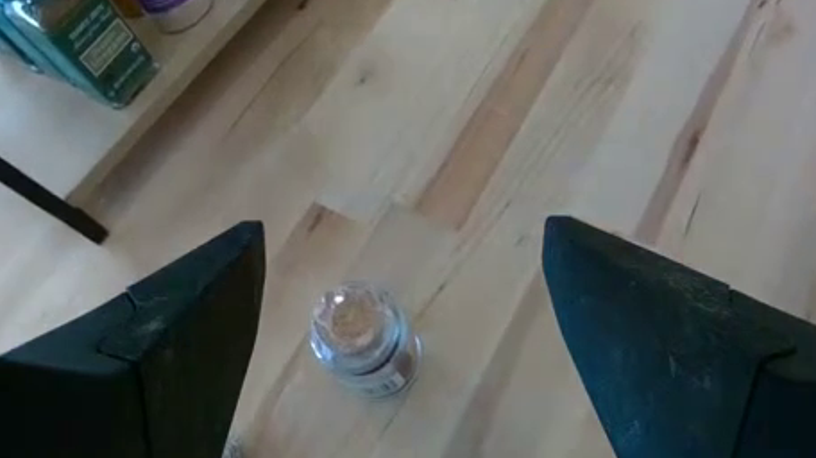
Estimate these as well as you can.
how far up or down should you move the gripper, in its own frame, to line up on the small jar near (362, 333)?
a) 3.8 inches up b) 3.8 inches down
Answer: b
What is the remaining forward travel for the fingers to reach the small jar near (362, 333)?
a) 2.3 inches b) 3.9 inches
Answer: b
